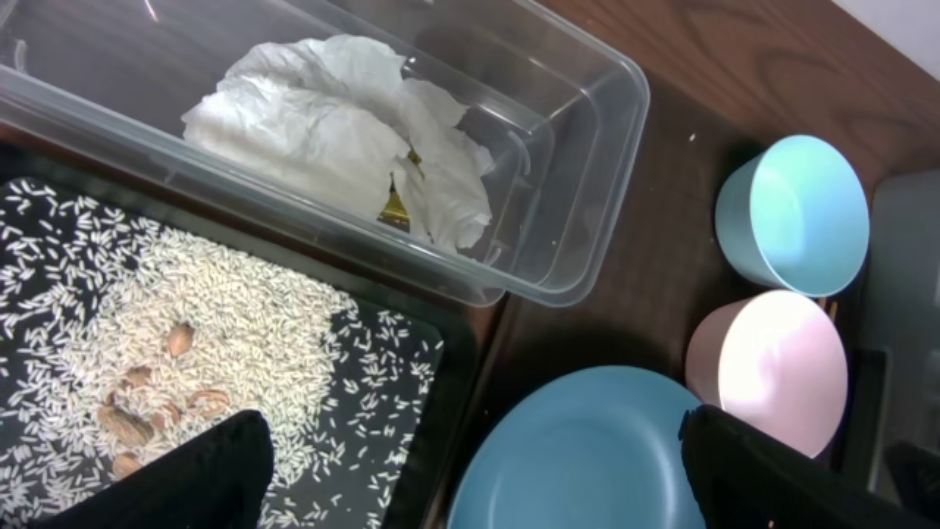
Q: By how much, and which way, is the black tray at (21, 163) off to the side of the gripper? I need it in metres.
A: Left 0.231 metres
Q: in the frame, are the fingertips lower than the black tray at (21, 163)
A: Yes
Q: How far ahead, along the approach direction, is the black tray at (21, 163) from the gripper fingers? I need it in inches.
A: 6.6 inches
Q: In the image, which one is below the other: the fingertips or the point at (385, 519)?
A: The point at (385, 519)
